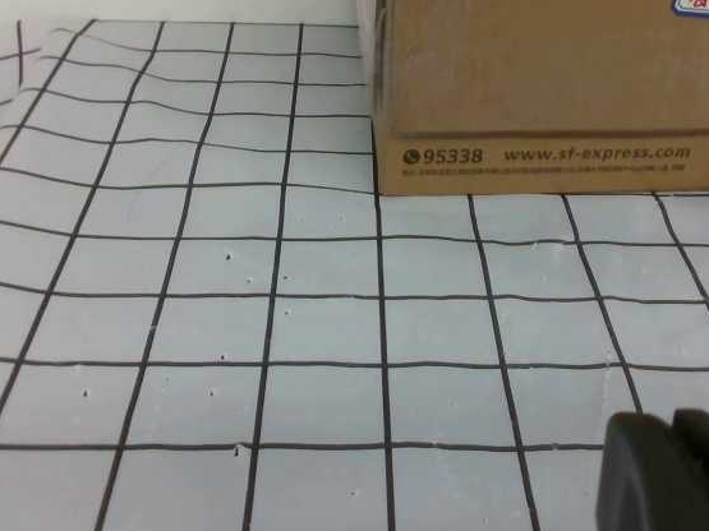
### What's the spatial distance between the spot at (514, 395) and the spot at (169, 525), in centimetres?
14 cm

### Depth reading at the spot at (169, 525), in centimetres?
26 cm

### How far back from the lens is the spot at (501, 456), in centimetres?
28 cm

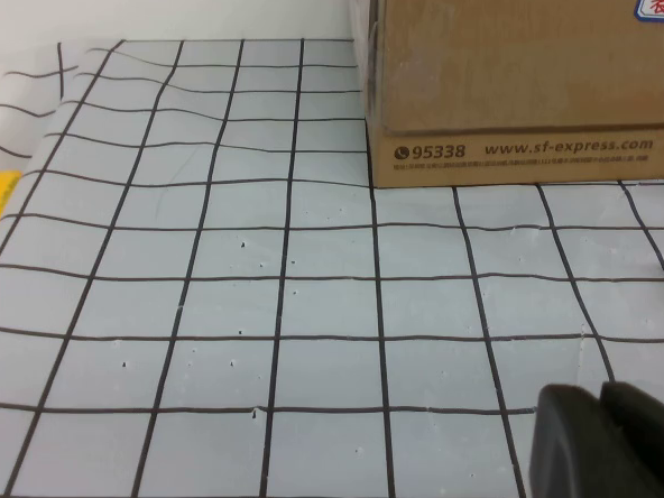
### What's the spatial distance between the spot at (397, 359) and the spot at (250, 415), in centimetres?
7 cm

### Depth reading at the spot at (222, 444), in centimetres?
27 cm

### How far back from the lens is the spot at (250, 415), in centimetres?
28 cm

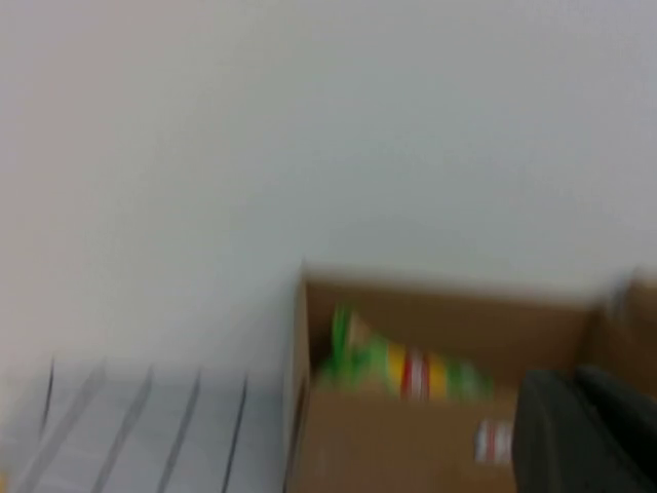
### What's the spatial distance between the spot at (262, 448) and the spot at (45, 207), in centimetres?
30 cm

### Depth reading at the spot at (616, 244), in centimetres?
62 cm

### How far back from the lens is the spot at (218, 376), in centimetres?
66 cm

